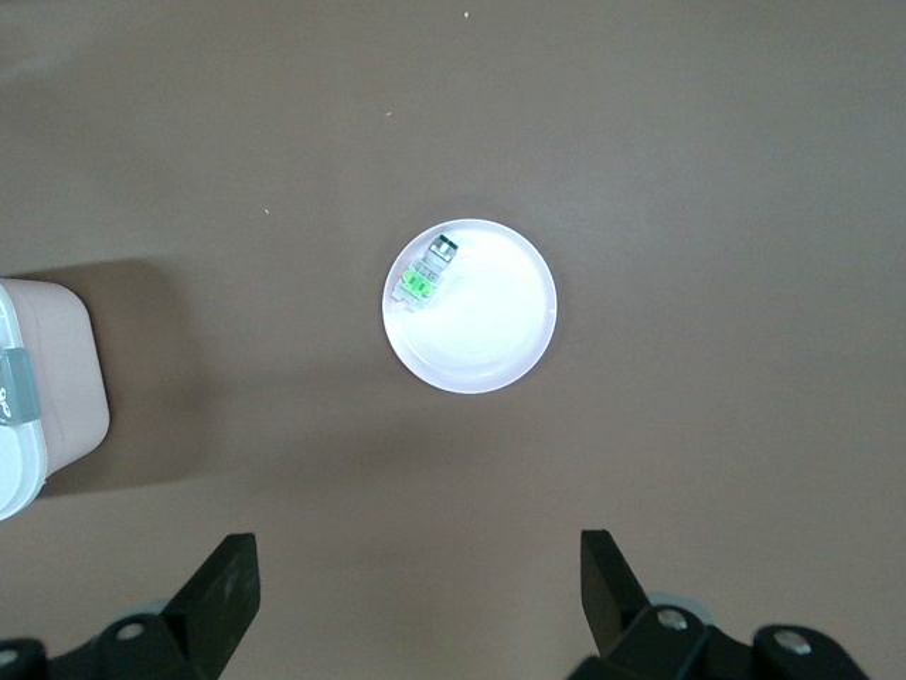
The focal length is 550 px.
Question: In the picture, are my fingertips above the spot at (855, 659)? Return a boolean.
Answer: True

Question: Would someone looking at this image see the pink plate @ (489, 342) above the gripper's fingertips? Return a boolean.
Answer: True

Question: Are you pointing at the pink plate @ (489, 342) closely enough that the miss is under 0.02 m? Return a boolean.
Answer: False

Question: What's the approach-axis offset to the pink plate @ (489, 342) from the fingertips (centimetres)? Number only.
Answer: 43.6

